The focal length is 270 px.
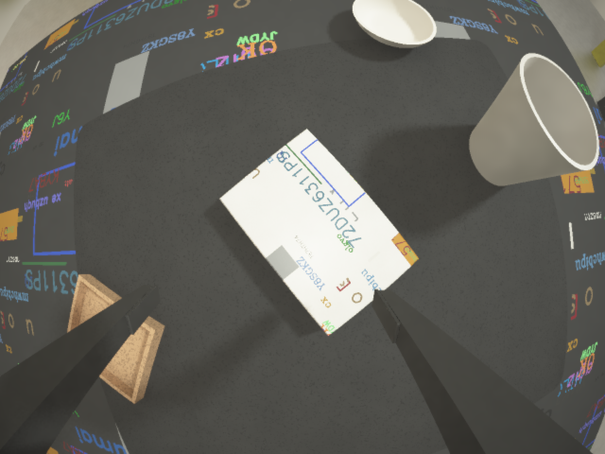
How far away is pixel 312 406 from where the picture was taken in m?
0.176

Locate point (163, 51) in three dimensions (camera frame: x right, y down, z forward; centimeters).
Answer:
(-14.7, -19.2, 22.1)

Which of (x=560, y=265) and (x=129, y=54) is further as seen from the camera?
(x=129, y=54)

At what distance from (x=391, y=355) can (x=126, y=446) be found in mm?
284

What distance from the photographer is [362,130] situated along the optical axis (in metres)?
0.199

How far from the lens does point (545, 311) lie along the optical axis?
0.571ft

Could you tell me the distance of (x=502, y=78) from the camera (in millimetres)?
201

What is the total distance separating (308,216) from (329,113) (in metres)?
0.090

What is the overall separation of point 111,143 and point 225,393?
0.253 m

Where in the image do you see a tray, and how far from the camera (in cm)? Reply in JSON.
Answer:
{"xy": [132, 348], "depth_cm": 18.3}

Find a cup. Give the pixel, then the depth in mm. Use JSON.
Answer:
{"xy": [522, 134], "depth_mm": 119}

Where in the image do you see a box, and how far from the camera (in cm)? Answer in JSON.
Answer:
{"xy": [319, 231], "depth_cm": 17.1}

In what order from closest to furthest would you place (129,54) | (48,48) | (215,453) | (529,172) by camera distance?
(529,172)
(215,453)
(129,54)
(48,48)

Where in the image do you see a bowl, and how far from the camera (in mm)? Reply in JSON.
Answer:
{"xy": [395, 22], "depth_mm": 208}

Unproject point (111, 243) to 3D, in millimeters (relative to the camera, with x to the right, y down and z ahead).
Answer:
(-169, 15, 197)

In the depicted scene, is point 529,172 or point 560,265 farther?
point 560,265

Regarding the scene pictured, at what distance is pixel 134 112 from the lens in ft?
0.694

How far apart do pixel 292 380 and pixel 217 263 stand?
105 mm

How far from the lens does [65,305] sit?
0.193 m

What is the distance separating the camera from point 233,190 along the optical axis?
0.176 m

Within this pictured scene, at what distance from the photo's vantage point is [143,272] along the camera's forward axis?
193mm
